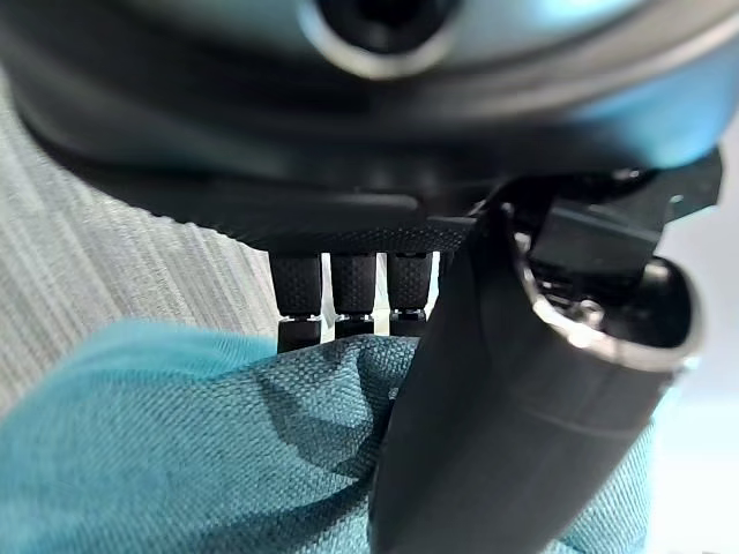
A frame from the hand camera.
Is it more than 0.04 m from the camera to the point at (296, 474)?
yes
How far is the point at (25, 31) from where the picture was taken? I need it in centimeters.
It's about 4 cm away.
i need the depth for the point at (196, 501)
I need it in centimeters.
Close to 9 cm.
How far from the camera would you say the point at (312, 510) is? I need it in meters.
Roughly 0.09 m from the viewpoint.
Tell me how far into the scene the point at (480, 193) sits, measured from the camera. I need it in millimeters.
Roughly 68 mm.
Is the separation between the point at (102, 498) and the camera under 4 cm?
no
